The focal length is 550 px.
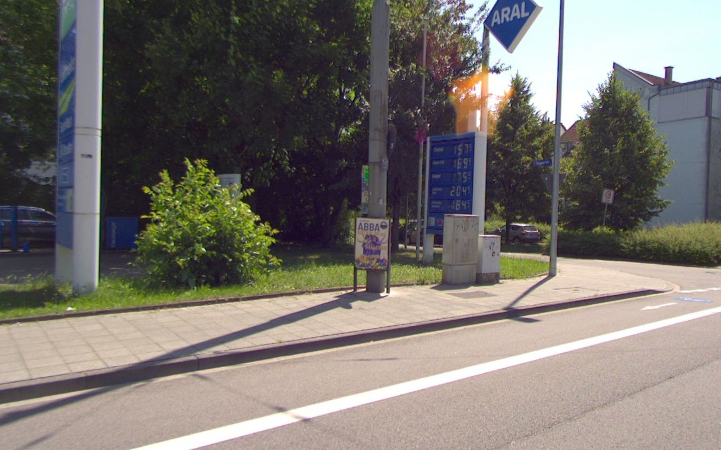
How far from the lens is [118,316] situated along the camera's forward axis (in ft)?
23.6

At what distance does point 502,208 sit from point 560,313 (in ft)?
95.5

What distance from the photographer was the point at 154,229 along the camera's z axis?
9302 millimetres

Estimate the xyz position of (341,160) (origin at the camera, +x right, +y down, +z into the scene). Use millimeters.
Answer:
(-579, -1949, 17293)

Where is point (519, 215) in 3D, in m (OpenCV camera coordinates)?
(11.18, -0.63, 37.64)

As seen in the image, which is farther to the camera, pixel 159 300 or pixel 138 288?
pixel 138 288

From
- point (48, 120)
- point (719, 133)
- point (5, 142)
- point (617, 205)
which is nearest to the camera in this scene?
point (48, 120)

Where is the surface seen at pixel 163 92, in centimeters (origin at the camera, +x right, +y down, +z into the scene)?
(-528, -344, 1502)

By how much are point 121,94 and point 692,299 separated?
14504mm

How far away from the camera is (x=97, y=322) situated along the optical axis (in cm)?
693

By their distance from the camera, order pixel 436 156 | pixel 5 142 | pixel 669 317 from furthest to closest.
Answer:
pixel 5 142, pixel 436 156, pixel 669 317

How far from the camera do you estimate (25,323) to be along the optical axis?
6.73 metres

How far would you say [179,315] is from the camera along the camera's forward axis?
7395 millimetres

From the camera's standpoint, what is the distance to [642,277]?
14533 mm

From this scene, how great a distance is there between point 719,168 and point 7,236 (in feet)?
134

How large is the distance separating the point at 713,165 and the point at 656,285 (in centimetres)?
2961

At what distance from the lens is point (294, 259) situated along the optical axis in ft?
47.2

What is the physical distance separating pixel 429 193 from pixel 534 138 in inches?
880

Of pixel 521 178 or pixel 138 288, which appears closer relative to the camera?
pixel 138 288

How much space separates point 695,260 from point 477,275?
1409 centimetres

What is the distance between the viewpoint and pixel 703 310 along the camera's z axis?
9.23 meters

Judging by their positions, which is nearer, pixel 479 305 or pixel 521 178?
pixel 479 305

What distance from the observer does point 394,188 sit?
18847mm
